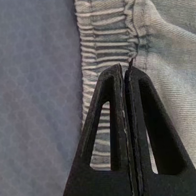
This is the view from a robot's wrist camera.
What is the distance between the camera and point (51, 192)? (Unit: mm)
Around 242 mm
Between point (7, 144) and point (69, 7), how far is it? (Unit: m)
Around 0.110 m
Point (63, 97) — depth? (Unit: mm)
Around 235 mm
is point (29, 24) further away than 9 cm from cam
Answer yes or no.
Yes
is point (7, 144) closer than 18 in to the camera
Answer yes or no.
Yes
